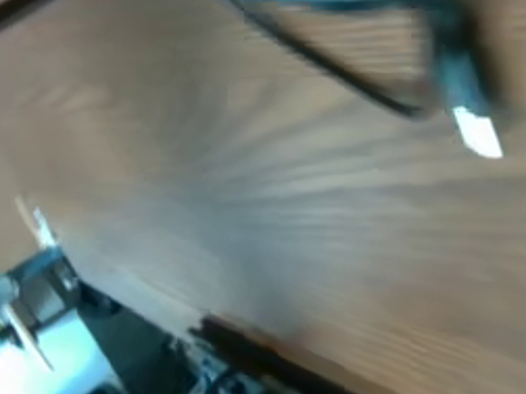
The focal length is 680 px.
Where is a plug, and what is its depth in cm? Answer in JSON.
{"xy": [476, 130], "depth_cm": 21.8}
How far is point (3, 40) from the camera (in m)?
0.57
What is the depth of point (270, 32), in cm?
27.7
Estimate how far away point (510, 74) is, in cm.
19.9
